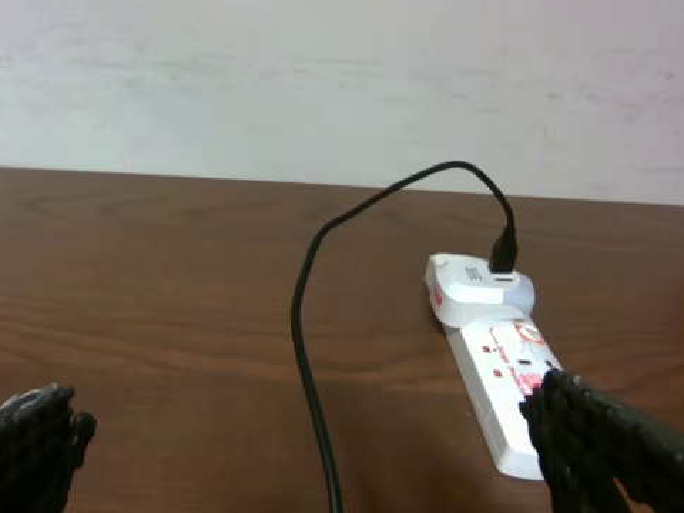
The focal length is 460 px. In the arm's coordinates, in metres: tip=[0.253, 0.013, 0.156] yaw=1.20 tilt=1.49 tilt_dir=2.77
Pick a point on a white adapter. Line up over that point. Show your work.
White adapter: at (482, 301)
Spot straight below the gripper: below the image
Error right in the image ~ 0.148 m
Error up in the image ~ 0.224 m
Image right, in the arm's axes = (cos(yaw), sin(yaw)) = (cos(1.20), sin(1.20)) = (0.362, 0.932)
Image up, in the arm's axes = (-sin(yaw), cos(yaw)) = (-0.932, 0.362)
Move = error right * image right + error up * image up = 0.148 * (0.362, 0.932) + 0.224 * (-0.932, 0.362) = (-0.155, 0.219) m
Goal = tip + move = (0.253, 0.013) + (-0.155, 0.219) = (0.098, 0.232) m
Distance to move = sqrt((-0.155)**2 + 0.219**2) = 0.268 m
Lined up already (within 0.02 m)? 0.268 >= 0.02, so no
